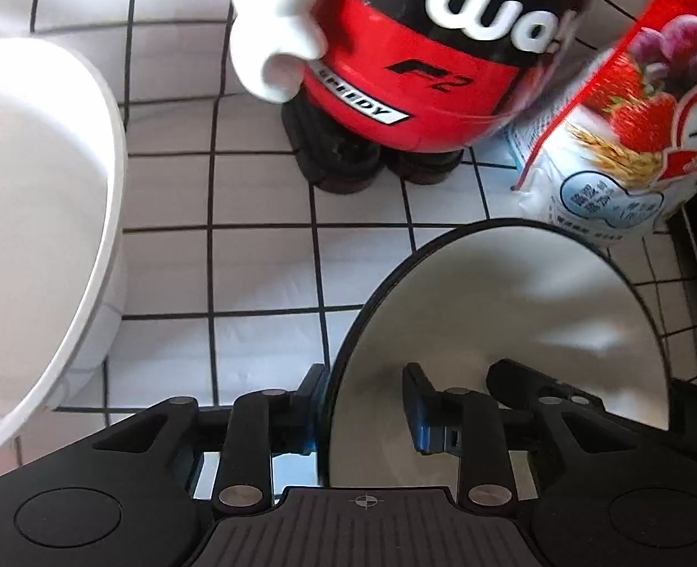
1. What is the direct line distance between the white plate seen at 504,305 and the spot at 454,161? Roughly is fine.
9 centimetres
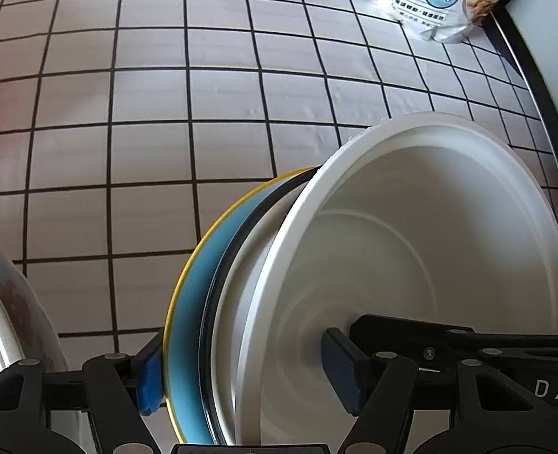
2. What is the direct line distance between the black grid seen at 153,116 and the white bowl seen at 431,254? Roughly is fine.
17 centimetres
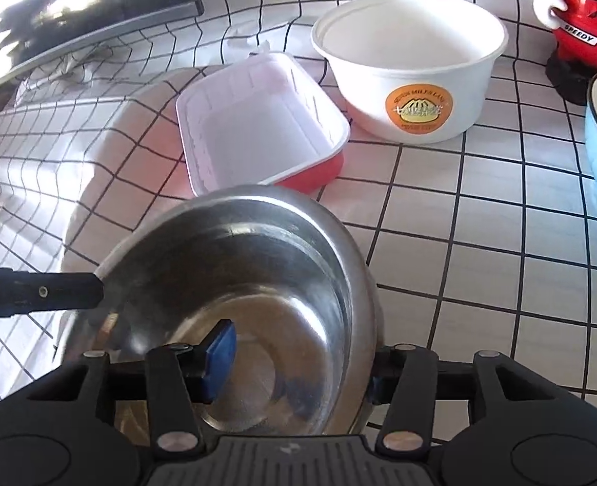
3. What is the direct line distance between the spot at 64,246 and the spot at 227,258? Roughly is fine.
20 centimetres
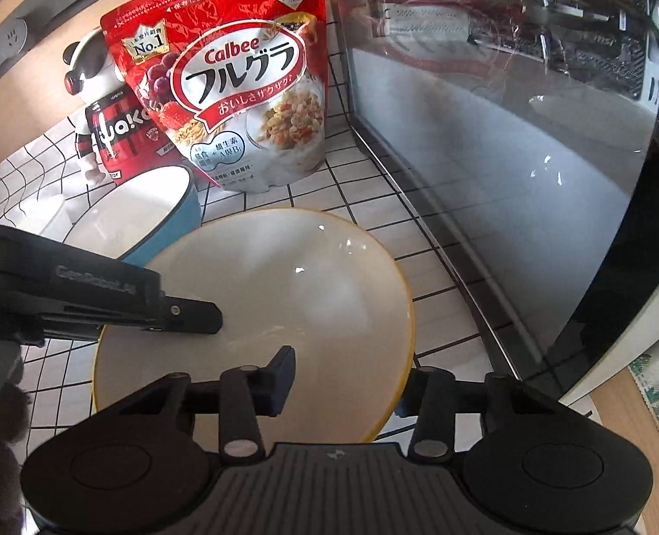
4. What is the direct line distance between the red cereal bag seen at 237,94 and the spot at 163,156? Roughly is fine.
11 centimetres
